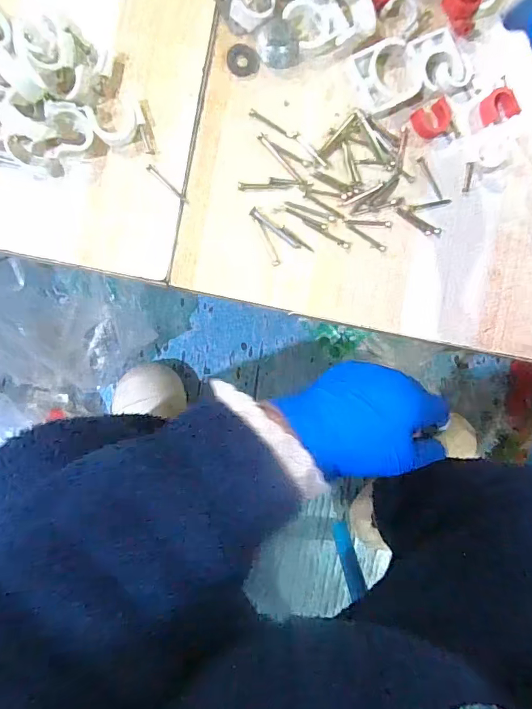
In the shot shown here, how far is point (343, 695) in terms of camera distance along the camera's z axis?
0.23 m

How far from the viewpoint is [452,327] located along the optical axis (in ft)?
1.00

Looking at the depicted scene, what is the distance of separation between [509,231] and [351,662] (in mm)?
296

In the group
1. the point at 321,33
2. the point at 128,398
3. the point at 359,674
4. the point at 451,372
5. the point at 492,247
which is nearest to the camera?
the point at 359,674

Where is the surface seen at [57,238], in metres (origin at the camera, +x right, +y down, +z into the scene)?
(-0.125, -0.069, 0.266)

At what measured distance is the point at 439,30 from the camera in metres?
0.29

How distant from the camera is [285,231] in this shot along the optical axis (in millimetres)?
283

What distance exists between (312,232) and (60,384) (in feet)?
1.79

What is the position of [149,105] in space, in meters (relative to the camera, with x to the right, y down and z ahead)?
(-0.071, -0.152, 0.271)

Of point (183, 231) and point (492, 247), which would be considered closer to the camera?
point (183, 231)

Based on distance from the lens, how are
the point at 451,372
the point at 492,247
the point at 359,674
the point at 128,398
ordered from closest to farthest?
the point at 359,674
the point at 492,247
the point at 128,398
the point at 451,372

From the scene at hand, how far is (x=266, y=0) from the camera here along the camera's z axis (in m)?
0.28

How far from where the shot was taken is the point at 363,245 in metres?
0.29

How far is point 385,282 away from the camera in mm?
298

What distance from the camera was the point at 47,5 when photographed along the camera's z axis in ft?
0.85

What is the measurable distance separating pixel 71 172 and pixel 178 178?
63 mm

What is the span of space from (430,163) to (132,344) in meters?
0.53

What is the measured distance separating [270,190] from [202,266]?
0.07m

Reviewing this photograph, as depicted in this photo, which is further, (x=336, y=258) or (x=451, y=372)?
(x=451, y=372)

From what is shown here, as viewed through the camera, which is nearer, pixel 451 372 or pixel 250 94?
pixel 250 94

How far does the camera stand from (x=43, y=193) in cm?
26.6

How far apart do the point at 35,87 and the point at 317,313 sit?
0.20 metres

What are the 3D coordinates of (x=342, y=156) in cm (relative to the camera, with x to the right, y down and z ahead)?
(5.0, -12.9, 29.0)
